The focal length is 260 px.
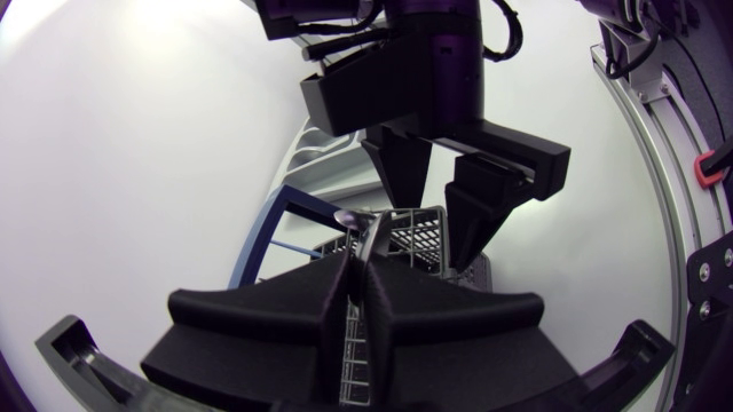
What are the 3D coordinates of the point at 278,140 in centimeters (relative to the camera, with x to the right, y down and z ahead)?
(-28.4, -17.2, 92.1)

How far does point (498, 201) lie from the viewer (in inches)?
3.70

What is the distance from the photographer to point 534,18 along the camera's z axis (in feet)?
1.101

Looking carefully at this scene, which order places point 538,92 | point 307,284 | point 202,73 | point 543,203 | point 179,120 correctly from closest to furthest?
point 307,284
point 543,203
point 538,92
point 179,120
point 202,73

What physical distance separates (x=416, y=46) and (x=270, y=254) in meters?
0.559

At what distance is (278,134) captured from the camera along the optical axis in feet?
3.041

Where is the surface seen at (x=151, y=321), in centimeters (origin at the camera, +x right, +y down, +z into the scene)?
(-54.6, 36.1, 46.3)

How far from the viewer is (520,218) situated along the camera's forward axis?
233mm

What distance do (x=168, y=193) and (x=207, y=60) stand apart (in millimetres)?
503

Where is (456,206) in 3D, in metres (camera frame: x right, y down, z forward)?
(0.048, 0.009, 0.116)

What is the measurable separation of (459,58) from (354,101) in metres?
0.056

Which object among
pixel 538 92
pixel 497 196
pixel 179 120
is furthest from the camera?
pixel 179 120

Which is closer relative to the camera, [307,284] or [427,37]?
[307,284]

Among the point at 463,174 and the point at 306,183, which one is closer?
the point at 463,174

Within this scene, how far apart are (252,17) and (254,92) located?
16.21 inches

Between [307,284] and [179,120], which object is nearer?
[307,284]

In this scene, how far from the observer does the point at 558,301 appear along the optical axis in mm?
163

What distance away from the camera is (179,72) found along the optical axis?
0.667 m

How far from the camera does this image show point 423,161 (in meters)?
0.204

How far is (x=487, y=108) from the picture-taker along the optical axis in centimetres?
33.6

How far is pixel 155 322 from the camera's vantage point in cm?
47.0

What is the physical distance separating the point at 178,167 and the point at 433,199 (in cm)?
70.0

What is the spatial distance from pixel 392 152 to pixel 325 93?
0.098 metres
